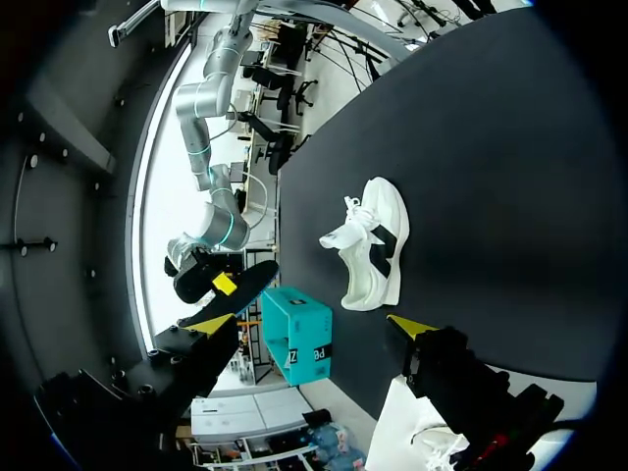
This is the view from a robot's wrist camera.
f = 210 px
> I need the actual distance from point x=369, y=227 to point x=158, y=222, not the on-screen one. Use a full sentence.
The distance separating point x=369, y=227 and point x=158, y=222 is roughly 11.6 feet.
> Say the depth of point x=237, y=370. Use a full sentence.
Along the camera's viewing axis, point x=237, y=370 is 9.8 feet out.
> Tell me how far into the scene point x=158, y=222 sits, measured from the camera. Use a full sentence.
The z-distance from the camera to point x=158, y=222 is 9.0 feet.
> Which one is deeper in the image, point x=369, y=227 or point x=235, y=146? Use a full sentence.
In this photo, of point x=235, y=146 and point x=369, y=227, the more distant one is point x=235, y=146.
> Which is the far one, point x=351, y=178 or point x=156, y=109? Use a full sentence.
Checking point x=351, y=178 against point x=156, y=109, the farther from the camera turns out to be point x=156, y=109.
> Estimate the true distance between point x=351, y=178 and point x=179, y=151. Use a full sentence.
The real-world distance between point x=351, y=178 and point x=179, y=151 is approximately 11.7 feet.
